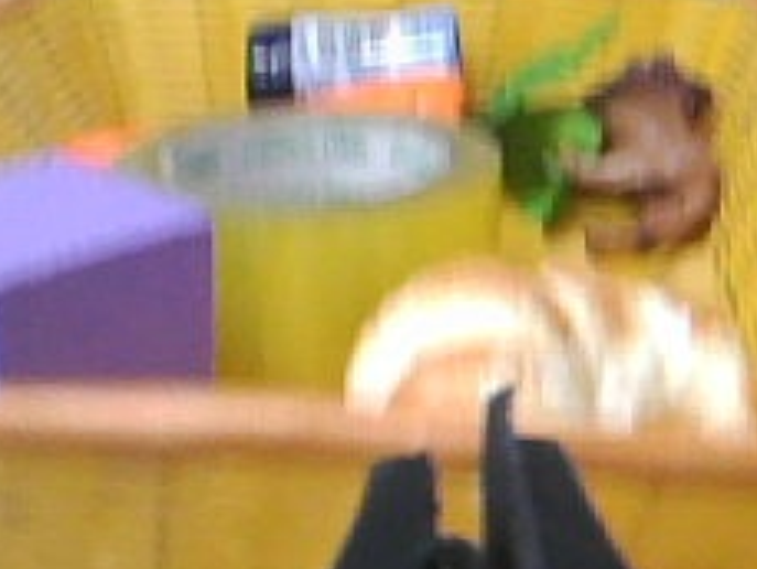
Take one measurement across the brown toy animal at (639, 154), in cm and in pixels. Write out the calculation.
Actual span ~ 4.8 cm
Edges: (569, 160), (711, 148)
Span in pixels = sqrt((711 - 569)**2 + (160 - 148)**2) = 143 px
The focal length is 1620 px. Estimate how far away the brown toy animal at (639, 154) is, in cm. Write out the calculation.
Distance = focal length * actual span / span in pixels = 1620 * 4.8 / 143 = 54.4 cm
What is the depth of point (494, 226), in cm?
43.8
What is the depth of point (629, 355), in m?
0.365
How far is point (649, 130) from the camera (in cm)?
54.6
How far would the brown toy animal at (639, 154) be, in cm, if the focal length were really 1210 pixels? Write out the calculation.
Distance = focal length * actual span / span in pixels = 1210 * 4.8 / 143 = 40.6 cm
